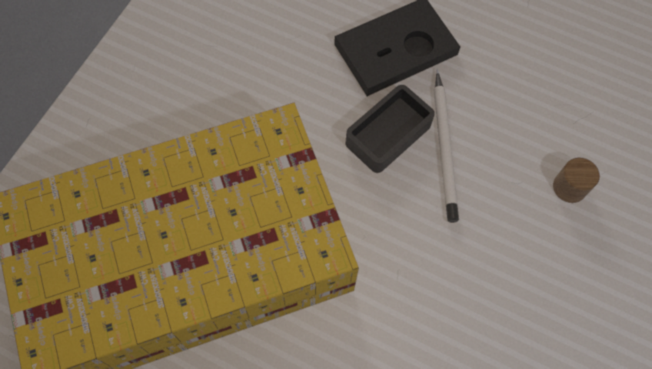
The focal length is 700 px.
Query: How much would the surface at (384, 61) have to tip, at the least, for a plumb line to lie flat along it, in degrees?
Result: 90°
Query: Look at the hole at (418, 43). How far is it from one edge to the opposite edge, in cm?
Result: 2.7 cm
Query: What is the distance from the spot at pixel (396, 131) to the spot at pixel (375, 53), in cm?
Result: 7.5 cm
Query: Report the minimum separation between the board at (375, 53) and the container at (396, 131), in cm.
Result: 1.2 cm
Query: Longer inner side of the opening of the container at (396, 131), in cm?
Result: 6.2 cm
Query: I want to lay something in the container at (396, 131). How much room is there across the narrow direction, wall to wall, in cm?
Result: 3.3 cm
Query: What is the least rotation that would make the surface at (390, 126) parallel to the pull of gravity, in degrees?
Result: 90°
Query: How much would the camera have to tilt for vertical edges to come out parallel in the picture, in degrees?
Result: 67°
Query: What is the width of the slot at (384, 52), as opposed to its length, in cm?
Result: 0.6 cm
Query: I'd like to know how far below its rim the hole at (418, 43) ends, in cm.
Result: 0.9 cm
